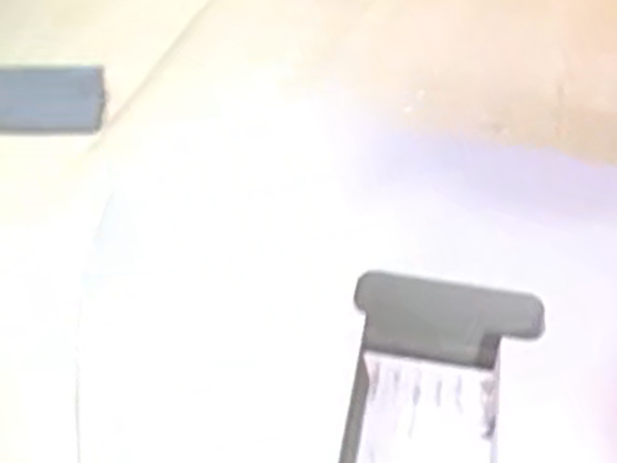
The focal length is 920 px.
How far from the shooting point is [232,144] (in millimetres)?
537

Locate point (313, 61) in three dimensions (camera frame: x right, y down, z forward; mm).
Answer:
(3, -110, 594)

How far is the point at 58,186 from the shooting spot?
0.552 meters

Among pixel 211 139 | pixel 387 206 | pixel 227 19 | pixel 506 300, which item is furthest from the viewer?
pixel 227 19

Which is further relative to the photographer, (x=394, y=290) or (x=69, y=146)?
(x=69, y=146)

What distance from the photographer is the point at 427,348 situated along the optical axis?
426 mm

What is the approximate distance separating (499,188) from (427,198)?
0.040m

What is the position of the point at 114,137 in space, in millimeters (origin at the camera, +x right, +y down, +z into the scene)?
(-117, -57, 555)

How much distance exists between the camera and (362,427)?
0.365 meters

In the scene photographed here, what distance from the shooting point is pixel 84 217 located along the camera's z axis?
0.546m

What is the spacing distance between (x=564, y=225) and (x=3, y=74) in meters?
0.330

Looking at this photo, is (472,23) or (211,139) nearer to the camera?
(211,139)

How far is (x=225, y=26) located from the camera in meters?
0.607

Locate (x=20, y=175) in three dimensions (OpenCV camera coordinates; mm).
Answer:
(-173, -34, 552)

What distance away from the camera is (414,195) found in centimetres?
50.1

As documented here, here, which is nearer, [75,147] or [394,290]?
[394,290]

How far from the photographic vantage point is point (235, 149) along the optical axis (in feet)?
1.754

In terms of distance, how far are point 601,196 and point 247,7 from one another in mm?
278

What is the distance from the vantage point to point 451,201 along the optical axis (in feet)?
1.621

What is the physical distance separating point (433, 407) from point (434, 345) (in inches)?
2.10

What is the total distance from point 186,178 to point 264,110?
6.5cm

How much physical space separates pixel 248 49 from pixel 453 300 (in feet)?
0.860

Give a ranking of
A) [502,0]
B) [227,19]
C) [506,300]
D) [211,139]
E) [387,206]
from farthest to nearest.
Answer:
[502,0] → [227,19] → [211,139] → [387,206] → [506,300]
